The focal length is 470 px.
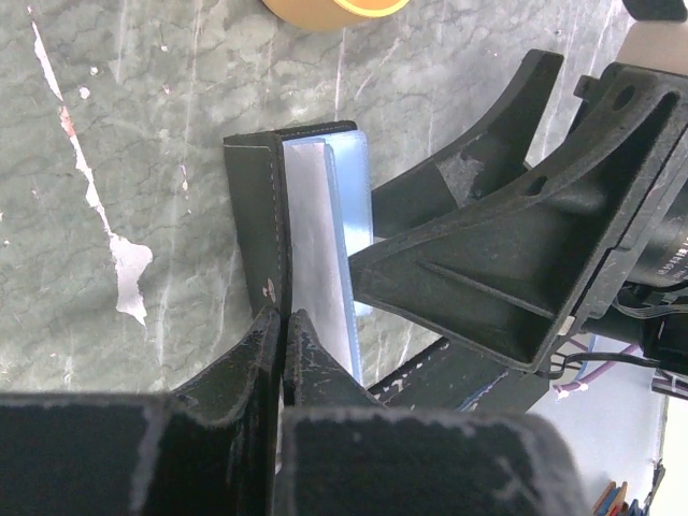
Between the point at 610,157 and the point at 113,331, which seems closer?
the point at 610,157

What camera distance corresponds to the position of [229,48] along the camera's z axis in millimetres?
194

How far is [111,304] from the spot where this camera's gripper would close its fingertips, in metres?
0.081

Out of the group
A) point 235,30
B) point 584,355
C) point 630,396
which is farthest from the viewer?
point 630,396

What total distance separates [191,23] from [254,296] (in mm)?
118

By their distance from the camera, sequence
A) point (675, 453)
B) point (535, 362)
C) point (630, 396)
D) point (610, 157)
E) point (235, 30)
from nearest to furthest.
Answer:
point (610, 157) < point (535, 362) < point (235, 30) < point (630, 396) < point (675, 453)

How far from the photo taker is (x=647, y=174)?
0.454ft

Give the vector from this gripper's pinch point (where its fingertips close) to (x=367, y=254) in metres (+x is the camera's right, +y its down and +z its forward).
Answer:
(0.026, -0.020, 0.028)

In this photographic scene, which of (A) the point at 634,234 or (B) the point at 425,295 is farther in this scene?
(B) the point at 425,295

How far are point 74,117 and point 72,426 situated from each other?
0.531ft

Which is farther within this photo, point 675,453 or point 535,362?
point 675,453

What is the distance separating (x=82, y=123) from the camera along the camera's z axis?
161 mm

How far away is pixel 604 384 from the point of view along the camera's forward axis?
0.560 meters

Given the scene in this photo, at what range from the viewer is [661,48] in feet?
0.515

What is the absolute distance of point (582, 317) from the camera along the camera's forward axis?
6.68 inches

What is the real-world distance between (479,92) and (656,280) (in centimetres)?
17.7

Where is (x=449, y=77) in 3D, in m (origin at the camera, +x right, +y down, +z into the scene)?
(0.064, -0.110, 0.290)

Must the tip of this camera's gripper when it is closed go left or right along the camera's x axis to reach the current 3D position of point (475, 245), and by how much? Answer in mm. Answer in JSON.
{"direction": "right", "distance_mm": 64}

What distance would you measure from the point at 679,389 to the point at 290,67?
2.369ft

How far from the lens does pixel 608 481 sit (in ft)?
2.099

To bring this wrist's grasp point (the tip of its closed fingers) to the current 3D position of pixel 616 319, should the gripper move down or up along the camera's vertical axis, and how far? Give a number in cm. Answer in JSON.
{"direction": "down", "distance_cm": 3.2}

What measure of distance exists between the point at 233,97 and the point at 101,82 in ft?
0.179

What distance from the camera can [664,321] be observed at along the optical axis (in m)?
0.368

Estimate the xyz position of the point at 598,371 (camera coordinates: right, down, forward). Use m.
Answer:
(0.270, 0.121, 0.515)

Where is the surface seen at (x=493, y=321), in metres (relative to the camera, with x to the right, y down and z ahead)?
(0.055, 0.024, 0.177)

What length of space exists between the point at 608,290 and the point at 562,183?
46mm

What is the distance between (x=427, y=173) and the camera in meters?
0.225
